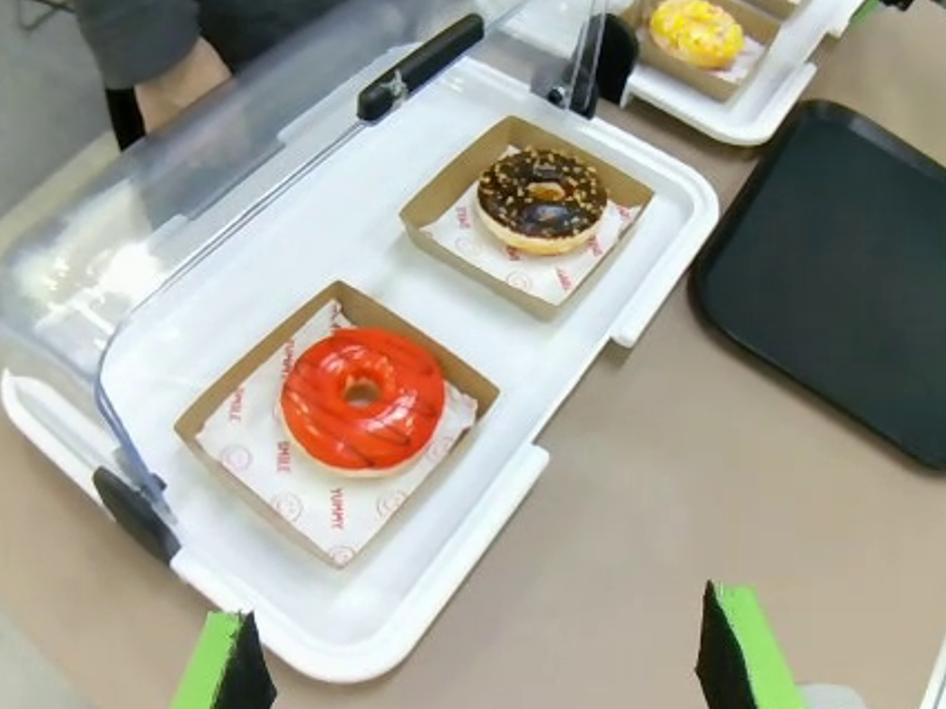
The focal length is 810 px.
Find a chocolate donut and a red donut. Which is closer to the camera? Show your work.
Chocolate donut: at (538, 197), depth ≈ 56.3 cm
Red donut: at (364, 395), depth ≈ 46.6 cm
Comparison: 46.6 < 56.3
Closer to the camera: red donut
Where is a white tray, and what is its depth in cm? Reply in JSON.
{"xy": [351, 620], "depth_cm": 41.8}
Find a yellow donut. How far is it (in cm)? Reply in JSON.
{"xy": [697, 30], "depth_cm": 69.3}
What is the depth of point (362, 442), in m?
0.45
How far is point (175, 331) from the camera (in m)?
0.51
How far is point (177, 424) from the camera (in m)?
0.46
